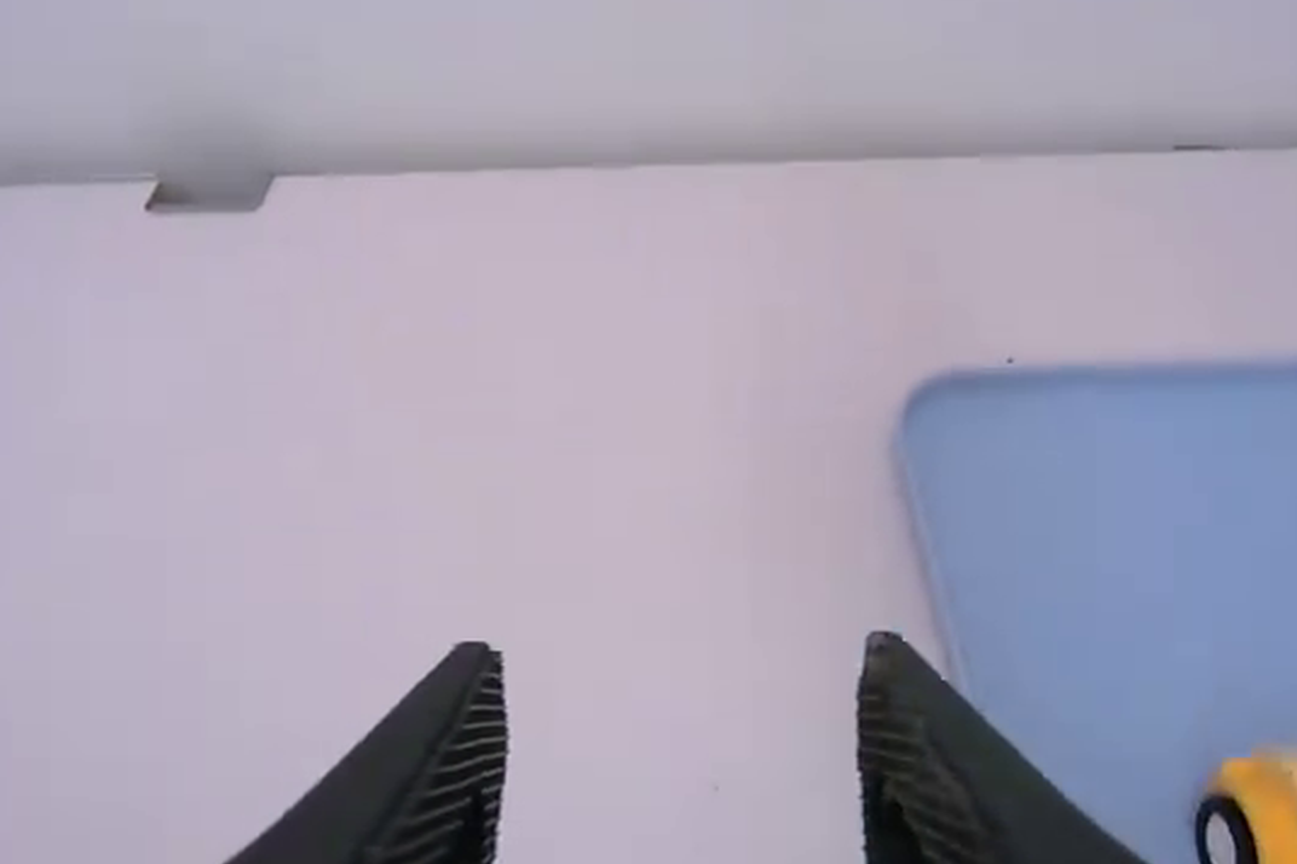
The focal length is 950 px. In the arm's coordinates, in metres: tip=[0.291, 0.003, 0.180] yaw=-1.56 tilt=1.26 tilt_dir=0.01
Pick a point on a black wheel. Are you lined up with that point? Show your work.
Black wheel: at (1225, 850)
Going straight down, the gripper lands: below the image
Gap right in the image ~ 0.157 m
Gap up in the image ~ 0.050 m
Image right, in the arm's axes = (cos(yaw), sin(yaw)) = (cos(-1.56), sin(-1.56)) = (0.011, -1.000)
Image up, in the arm's axes = (-sin(yaw), cos(yaw)) = (1.000, 0.011)
Move = gap right * image right + gap up * image up = 0.157 * (0.011, -1.000) + 0.050 * (1.000, 0.011) = (0.052, -0.156) m
Target = tip + move = (0.291, 0.003) + (0.052, -0.156) = (0.343, -0.153) m
Length of the move = sqrt(0.052**2 + (-0.156)**2) = 0.164 m
Lined up (within 0.02 m)? 0.164 >= 0.02, so no
